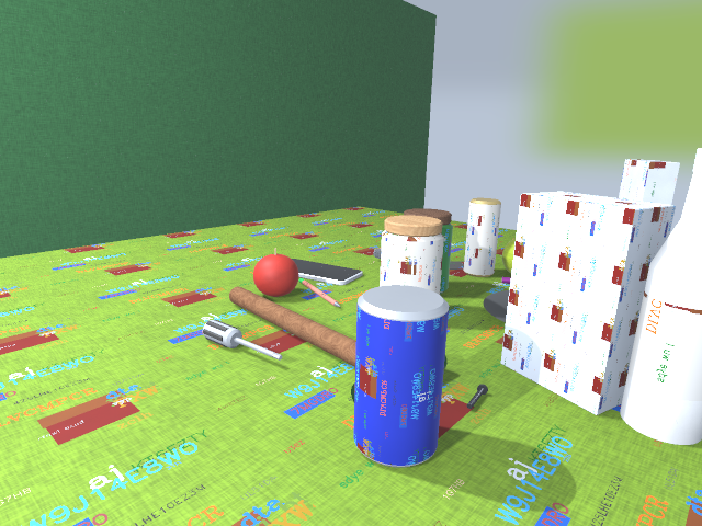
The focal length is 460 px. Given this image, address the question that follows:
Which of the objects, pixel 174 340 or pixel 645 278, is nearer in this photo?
pixel 645 278

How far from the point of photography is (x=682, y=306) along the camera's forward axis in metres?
0.345

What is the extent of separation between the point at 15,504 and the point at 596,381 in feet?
1.466

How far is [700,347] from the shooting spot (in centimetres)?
34.6

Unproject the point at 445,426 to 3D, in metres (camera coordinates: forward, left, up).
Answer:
(0.385, -0.080, -0.138)

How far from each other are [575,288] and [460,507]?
0.217m

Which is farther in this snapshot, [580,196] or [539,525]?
[580,196]

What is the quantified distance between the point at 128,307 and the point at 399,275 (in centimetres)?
37.5

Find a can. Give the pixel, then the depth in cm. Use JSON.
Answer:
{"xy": [482, 237], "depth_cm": 78.4}

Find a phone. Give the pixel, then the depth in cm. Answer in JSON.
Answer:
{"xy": [326, 272], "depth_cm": 78.7}

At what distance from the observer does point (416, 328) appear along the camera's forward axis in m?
0.303

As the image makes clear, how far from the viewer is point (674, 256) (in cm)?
35.0

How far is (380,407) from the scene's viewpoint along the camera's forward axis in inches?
12.69

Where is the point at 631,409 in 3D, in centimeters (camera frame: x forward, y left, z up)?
(38.9, -23.9, -12.5)

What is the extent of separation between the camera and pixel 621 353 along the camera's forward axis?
40.0 cm

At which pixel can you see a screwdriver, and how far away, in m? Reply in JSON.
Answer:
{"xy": [231, 338], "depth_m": 0.507}

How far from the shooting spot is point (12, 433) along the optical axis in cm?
36.4

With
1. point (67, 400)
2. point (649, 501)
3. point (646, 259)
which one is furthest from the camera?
point (67, 400)

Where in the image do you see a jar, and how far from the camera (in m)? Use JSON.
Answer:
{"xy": [411, 252], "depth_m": 0.565}

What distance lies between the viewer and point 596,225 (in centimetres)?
38.4

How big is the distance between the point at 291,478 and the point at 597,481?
21.8 cm
